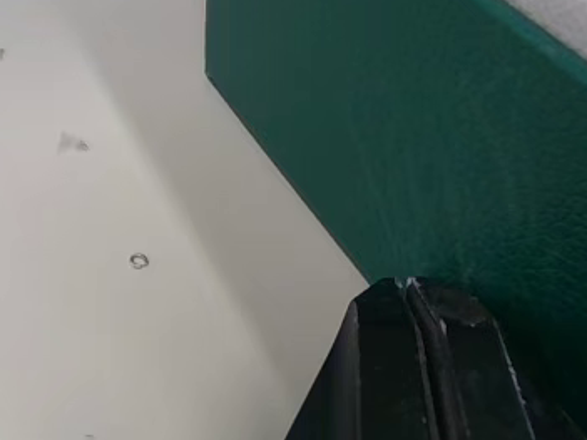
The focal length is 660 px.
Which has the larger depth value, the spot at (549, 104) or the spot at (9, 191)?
The spot at (9, 191).
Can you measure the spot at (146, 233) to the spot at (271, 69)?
3.9 centimetres.
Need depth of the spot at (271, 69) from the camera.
12.8 centimetres.
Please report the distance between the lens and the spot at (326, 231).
12.8 centimetres.
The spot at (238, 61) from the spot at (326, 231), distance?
4.2 centimetres.
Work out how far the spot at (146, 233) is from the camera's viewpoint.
12.4 centimetres.
